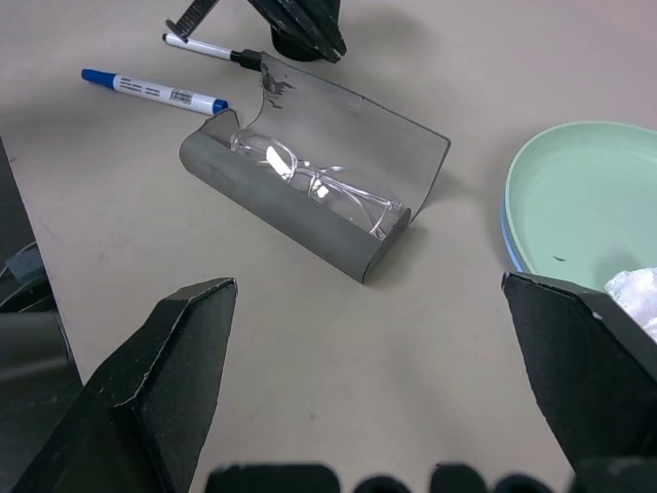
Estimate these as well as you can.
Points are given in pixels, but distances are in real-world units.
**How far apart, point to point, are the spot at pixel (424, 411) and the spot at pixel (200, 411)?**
Around 15.5 centimetres.

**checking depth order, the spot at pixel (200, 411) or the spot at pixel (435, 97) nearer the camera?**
The spot at pixel (200, 411).

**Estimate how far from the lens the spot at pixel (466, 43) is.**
Around 38.0 centimetres.

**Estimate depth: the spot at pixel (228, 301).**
Around 10.2 centimetres.

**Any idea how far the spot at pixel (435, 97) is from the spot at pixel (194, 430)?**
Around 32.9 centimetres.

